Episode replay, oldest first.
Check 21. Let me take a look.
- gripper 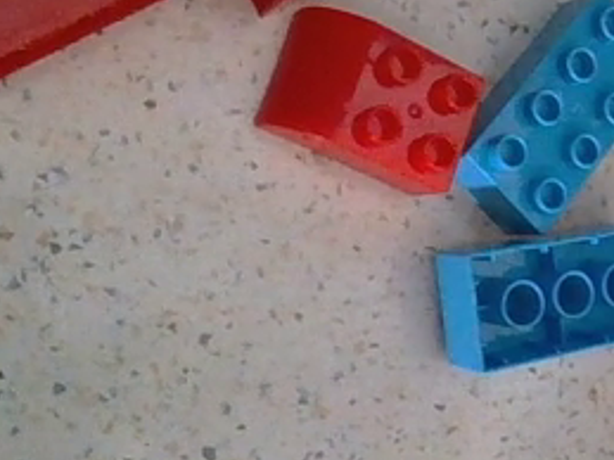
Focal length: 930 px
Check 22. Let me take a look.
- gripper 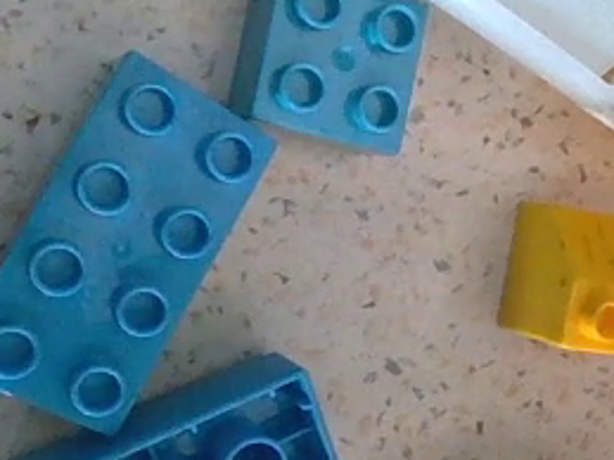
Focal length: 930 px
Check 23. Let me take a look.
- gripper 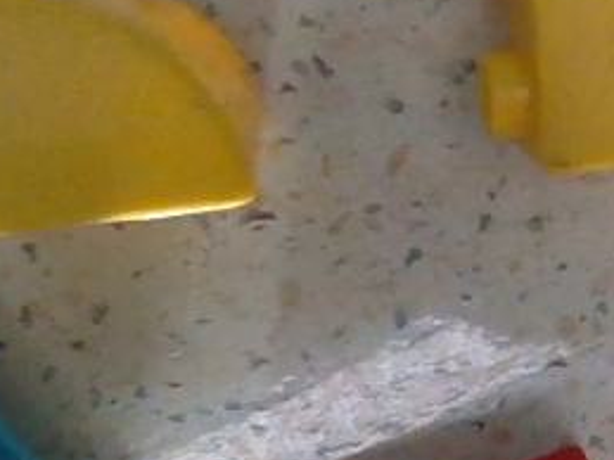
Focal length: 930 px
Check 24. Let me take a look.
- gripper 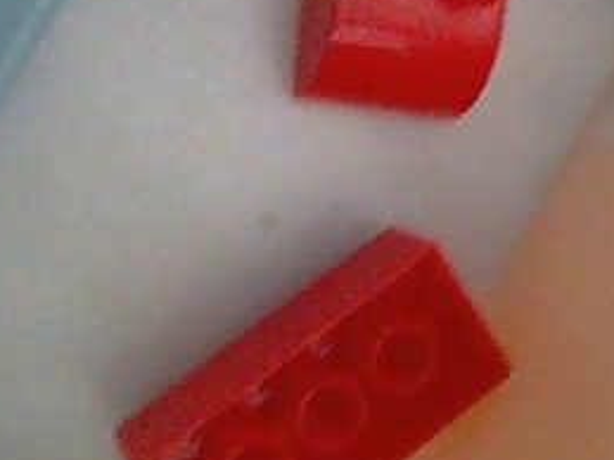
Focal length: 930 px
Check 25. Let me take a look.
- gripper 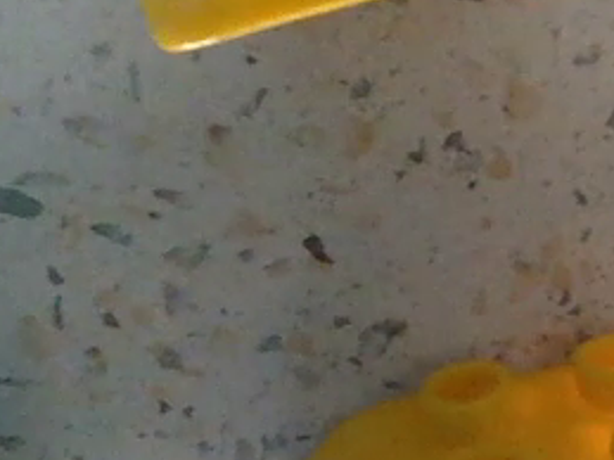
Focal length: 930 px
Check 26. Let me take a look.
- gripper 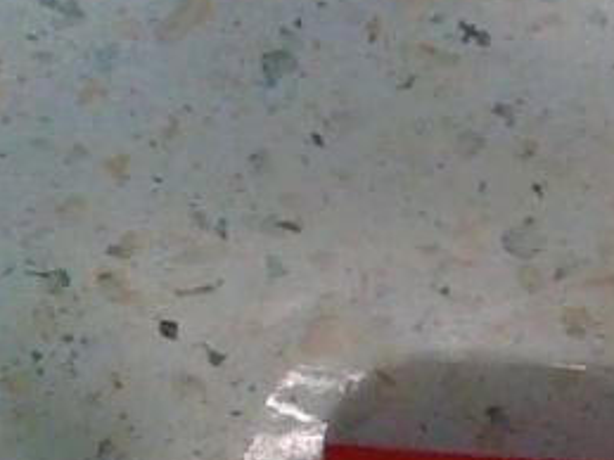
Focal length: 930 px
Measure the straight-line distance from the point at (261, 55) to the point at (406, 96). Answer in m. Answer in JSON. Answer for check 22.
{"result_m": 0.030}
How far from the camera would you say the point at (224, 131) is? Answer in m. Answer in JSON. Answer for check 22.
{"result_m": 0.176}
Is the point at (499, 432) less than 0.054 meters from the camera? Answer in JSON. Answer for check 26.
{"result": false}
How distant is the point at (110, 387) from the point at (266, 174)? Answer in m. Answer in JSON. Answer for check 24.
{"result_m": 0.047}
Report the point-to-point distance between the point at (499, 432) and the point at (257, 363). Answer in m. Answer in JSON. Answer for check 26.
{"result_m": 0.027}
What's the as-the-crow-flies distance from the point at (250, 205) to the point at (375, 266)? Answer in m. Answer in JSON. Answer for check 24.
{"result_m": 0.026}
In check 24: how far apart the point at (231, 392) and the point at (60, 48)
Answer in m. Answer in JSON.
{"result_m": 0.062}
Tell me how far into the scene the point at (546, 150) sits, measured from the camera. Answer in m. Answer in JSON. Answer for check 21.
{"result_m": 0.241}
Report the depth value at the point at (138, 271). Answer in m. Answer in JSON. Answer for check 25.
{"result_m": 0.098}
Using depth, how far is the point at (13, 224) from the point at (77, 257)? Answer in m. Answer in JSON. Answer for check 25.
{"result_m": 0.007}
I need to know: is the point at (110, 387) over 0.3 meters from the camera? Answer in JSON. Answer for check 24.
{"result": false}
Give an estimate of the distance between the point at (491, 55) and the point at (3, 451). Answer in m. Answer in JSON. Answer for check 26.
{"result_m": 0.064}
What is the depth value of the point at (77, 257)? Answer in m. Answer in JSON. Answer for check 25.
{"result_m": 0.098}
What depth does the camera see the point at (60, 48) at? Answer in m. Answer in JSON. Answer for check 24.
{"result_m": 0.160}
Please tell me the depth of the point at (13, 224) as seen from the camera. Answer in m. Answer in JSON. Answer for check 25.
{"result_m": 0.097}
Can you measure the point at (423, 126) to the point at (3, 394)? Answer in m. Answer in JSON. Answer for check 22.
{"result_m": 0.104}
